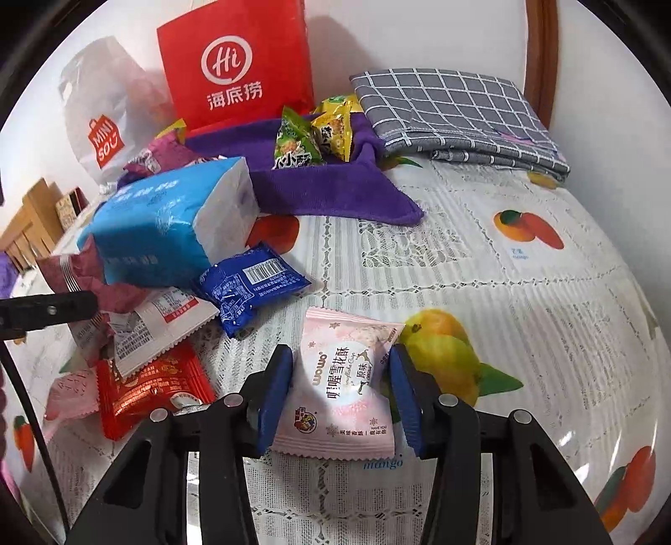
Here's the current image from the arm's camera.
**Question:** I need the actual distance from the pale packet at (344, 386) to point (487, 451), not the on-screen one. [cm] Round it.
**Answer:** Somewhere around 6 cm.

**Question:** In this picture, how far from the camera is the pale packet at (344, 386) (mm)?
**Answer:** Somewhere near 101 mm.

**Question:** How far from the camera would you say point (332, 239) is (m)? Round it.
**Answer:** Roughly 0.18 m.

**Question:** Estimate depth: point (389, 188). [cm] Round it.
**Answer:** Depth: 18 cm.

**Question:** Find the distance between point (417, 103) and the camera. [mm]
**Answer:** Estimated at 303 mm.

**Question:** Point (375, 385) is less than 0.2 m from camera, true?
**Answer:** Yep

